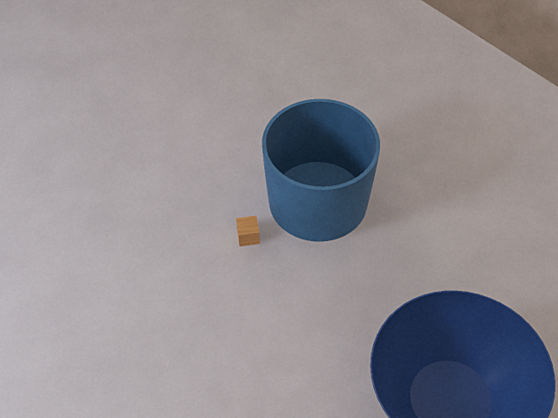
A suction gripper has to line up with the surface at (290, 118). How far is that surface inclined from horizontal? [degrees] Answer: 88
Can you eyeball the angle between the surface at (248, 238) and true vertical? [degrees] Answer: 2
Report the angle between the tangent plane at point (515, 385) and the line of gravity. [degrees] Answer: 38
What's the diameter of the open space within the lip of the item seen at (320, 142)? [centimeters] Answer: 10.3
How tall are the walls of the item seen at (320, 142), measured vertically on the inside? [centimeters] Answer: 8.8
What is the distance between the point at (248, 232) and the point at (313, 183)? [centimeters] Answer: 9.8
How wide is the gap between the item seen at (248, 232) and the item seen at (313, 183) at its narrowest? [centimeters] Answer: 1.8
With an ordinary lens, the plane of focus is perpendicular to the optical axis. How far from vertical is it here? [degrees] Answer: 55
